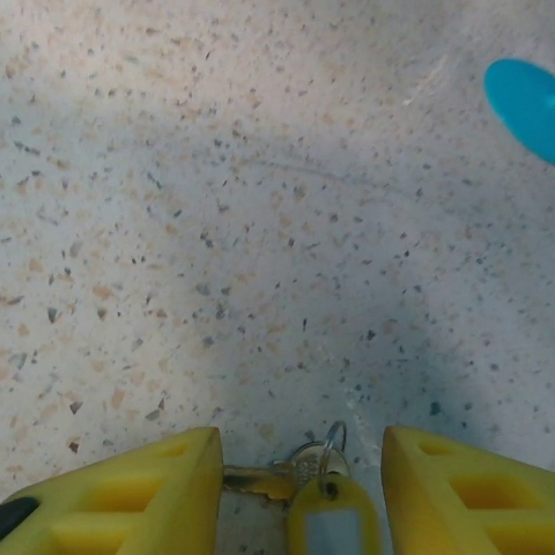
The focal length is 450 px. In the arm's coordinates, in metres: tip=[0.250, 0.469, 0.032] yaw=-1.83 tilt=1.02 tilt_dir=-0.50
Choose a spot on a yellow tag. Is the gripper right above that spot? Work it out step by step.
Yellow tag: pixel (328, 524)
Spot straight below the gripper: (276, 462)
Gap right in the picture ≈ 0.013 m
Gap up in the picture ≈ -0.013 m
Picture right, in the arm's axes = (cos(yaw), sin(yaw)) = (cos(-1.83), sin(-1.83)) = (-0.256, -0.967)
Picture up, in the arm's axes = (-sin(yaw), cos(yaw)) = (0.967, -0.256)
Move = gap right × picture right + gap up × picture up = 0.013 × (-0.256, -0.967) + (-0.013) × (0.967, -0.256) = (-0.016, -0.009) m
New position = tip + move = (0.250, 0.469) + (-0.016, -0.009) = (0.234, 0.460) m
Distance to move = √((-0.016)² + (-0.009)²) = 0.018 m
Lined up (within 0.02 m)? 0.018 < 0.02, so yes
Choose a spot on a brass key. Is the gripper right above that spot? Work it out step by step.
Brass key: pixel (269, 480)
Spot straight below the gripper: (276, 462)
Gap right in the picture ≈ -0.001 m
Gap up in the picture ≈ -0.004 m
Picture right, in the arm's axes = (cos(yaw), sin(yaw)) = (cos(-1.83), sin(-1.83)) = (-0.256, -0.967)
Picture up, in the arm's axes = (-sin(yaw), cos(yaw)) = (0.967, -0.256)
Move = gap right × picture right + gap up × picture up = -0.001 × (-0.256, -0.967) + (-0.004) × (0.967, -0.256) = (-0.004, 0.002) m
New position = tip + move = (0.250, 0.469) + (-0.004, 0.002) = (0.246, 0.471) m
Distance to move = √((-0.004)² + 0.002²) = 0.004 m
Lined up (within 0.02 m)? 0.004 < 0.02, so yes
